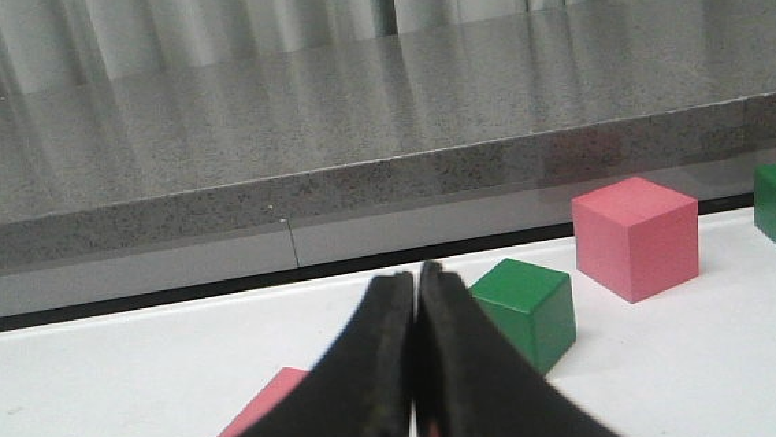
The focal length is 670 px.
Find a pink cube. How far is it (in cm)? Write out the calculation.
Position in the image: (637, 229)
Edges: (576, 245), (696, 233)
Apparent size = sqrt((696 - 576)^2 + (245 - 233)^2) = 121 px
True size: about 8.3 cm
Distance = focal length * true size / apparent size = 670 * 8.3 / 121 = 46.0 cm
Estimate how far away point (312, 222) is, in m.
0.555
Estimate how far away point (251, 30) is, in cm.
114.5
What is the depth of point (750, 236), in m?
0.521
